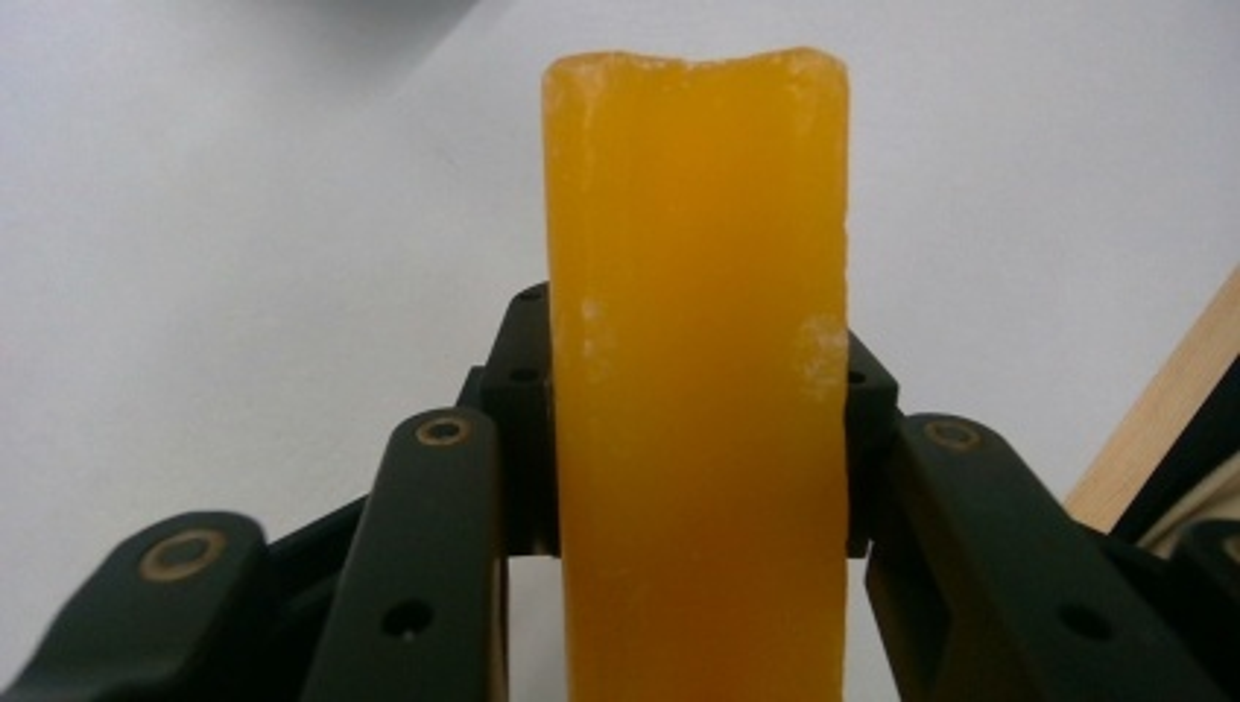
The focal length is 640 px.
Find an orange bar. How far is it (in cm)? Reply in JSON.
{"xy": [700, 147], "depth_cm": 6.9}
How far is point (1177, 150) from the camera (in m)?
0.22
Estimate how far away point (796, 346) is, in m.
0.07
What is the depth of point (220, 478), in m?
0.18
